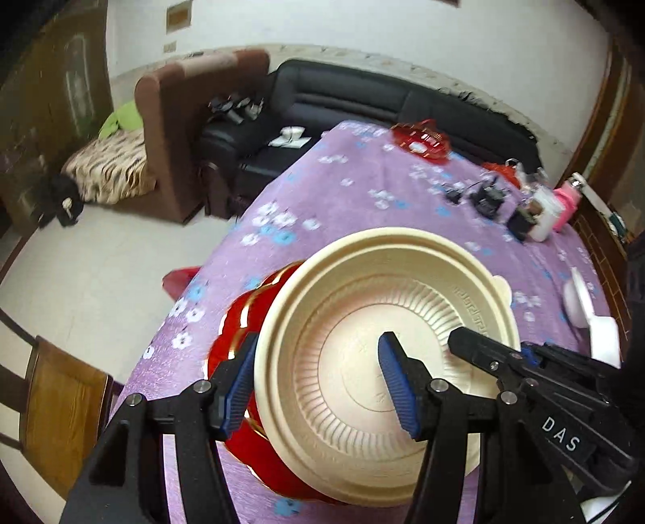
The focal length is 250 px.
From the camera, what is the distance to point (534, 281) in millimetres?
325

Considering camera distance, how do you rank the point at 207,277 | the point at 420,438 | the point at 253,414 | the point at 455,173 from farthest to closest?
the point at 455,173 > the point at 207,277 > the point at 253,414 > the point at 420,438

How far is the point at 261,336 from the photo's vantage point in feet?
0.338

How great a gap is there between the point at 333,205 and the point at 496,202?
12.99 inches

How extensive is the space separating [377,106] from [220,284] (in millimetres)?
1400

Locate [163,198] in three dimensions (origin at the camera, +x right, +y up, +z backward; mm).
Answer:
(-884, 408, -1135)

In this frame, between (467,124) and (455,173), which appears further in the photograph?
(467,124)

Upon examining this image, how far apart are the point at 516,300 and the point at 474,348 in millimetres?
278

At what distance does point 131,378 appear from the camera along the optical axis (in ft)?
0.556

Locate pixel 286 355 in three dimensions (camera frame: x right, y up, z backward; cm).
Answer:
(-1.7, -4.0, -11.4)

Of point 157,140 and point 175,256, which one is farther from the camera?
point 175,256

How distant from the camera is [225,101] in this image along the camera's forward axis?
0.999 meters

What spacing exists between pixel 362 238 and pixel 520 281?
0.369 m

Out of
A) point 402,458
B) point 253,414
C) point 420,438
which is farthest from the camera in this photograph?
point 253,414

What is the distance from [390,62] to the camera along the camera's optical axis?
1.114 metres

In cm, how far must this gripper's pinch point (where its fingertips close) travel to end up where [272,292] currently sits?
6.4

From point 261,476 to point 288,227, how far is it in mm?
265

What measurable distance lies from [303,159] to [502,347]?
426 millimetres

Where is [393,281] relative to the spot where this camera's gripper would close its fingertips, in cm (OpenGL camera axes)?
(4.4, 2.9, -1.7)

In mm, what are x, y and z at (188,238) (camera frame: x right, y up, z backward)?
(-767, 185, -1263)

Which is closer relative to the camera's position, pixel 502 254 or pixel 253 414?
pixel 253 414

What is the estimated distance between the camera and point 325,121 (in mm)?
1235

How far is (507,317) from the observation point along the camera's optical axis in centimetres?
11.5

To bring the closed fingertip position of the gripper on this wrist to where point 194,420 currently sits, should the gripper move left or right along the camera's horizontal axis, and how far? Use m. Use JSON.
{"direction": "left", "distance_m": 0.038}

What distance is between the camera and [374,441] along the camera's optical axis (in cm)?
11.1

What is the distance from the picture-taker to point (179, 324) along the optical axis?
211 millimetres

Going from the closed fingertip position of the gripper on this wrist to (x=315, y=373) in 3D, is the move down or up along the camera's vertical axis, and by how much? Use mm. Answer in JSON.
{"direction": "down", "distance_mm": 24}
